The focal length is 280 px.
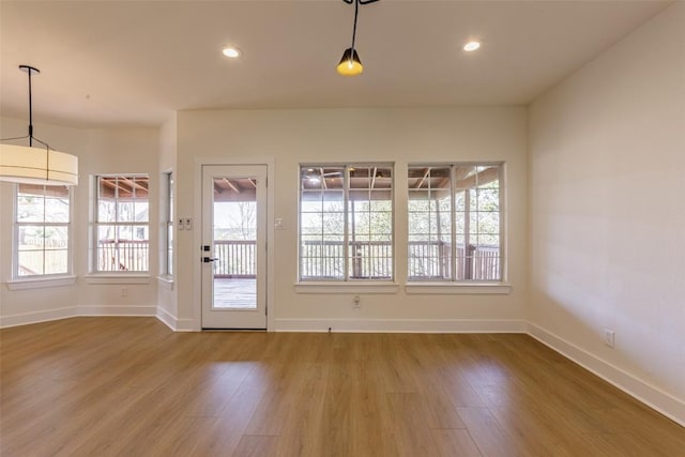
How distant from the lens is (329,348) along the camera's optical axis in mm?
3023

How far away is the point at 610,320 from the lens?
240cm

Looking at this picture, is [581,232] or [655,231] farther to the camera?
[581,232]

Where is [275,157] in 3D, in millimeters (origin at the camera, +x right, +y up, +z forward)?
(-834, 881, 3553)

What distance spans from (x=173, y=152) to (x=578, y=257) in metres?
4.70

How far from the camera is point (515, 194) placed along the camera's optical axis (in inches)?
137

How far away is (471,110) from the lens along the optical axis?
3490mm

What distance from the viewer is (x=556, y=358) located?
9.22ft

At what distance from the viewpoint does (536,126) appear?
3305 millimetres

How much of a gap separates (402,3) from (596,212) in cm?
238

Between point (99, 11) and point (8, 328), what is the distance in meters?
4.13

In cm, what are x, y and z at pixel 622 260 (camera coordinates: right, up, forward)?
(226, -26, 230)

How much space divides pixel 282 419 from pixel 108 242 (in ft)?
13.2

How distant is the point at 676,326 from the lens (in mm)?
1938

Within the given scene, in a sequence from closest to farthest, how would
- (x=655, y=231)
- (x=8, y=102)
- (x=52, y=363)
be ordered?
(x=655, y=231), (x=52, y=363), (x=8, y=102)

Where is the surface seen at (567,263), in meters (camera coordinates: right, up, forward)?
(2.25, -0.35, 2.85)

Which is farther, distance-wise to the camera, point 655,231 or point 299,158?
point 299,158

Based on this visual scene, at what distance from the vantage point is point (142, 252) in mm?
4215

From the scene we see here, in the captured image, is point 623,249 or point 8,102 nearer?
point 623,249

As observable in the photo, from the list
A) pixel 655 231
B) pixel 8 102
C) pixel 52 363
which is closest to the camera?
pixel 655 231

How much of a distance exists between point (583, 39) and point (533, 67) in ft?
1.39

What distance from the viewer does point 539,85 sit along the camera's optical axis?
9.82 ft

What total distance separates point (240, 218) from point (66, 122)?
2.83 meters
